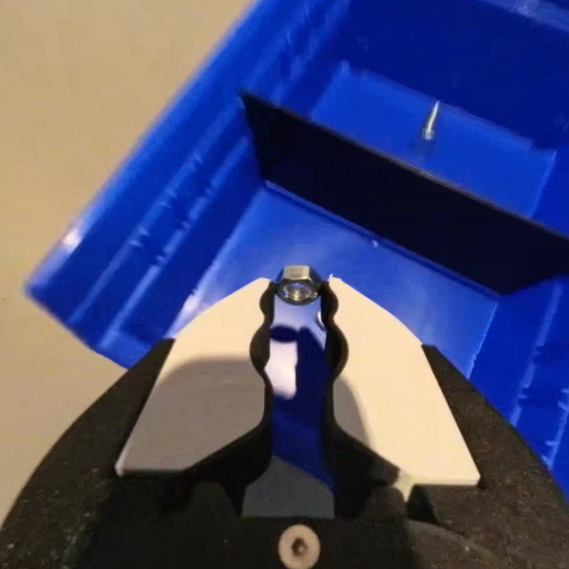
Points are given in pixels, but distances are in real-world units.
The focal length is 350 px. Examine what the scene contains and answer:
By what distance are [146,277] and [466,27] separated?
255 mm

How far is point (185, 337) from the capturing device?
9.3 cm

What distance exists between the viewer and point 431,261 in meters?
0.23

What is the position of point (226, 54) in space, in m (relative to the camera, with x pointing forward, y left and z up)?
(0.169, 0.026, 0.105)

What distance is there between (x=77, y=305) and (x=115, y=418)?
9.9 centimetres

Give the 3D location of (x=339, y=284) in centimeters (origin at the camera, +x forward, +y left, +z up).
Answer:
(11.5, -1.9, -0.1)

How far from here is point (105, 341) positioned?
0.17m

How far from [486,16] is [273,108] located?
156 mm

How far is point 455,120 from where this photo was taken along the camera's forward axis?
10.83 inches

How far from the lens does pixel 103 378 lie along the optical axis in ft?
0.73

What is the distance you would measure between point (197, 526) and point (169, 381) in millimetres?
35

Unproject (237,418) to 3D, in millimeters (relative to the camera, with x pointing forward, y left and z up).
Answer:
(70, 9, -28)

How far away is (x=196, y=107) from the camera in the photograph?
6.47 inches

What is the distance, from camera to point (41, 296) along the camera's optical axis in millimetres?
135

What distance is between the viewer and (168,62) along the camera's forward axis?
305 millimetres

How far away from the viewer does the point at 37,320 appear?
23.4 centimetres

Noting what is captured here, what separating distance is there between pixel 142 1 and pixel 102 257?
298mm

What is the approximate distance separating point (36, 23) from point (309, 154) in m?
0.29
